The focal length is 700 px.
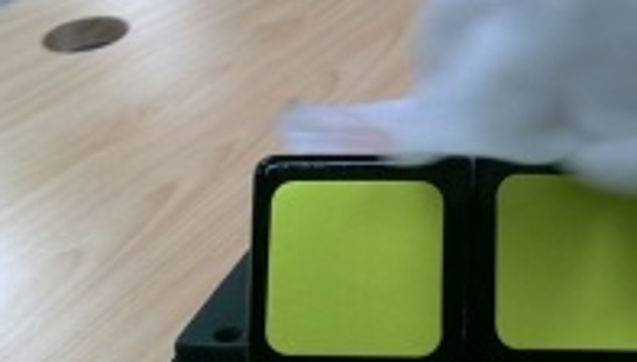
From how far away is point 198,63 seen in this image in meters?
0.43

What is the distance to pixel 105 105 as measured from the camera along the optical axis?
39.9cm

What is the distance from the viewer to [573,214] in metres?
0.07

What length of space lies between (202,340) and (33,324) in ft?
0.70

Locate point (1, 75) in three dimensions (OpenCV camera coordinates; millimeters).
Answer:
(-169, -56, 437)

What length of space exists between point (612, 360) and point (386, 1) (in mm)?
426

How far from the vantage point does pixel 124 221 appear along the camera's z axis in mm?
315

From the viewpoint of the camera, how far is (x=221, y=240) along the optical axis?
0.973 ft

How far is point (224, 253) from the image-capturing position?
0.29 metres

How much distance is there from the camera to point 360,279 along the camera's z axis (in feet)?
0.23

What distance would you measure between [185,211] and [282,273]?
0.814ft

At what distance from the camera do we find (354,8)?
466 millimetres

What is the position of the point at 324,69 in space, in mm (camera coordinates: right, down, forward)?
(6, -61, 405)

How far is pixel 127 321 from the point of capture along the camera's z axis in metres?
0.27

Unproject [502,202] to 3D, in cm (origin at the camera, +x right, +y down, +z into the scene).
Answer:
(1.8, 0.2, 6.7)

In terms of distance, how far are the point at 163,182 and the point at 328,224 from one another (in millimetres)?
272

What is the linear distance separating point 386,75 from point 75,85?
0.17m

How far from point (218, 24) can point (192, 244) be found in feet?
0.67

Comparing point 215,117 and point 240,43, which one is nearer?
point 215,117

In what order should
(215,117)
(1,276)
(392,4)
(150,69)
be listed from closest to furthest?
(1,276)
(215,117)
(150,69)
(392,4)

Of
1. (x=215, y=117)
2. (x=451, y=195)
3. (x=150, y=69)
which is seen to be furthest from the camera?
(x=150, y=69)

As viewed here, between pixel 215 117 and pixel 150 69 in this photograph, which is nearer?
pixel 215 117
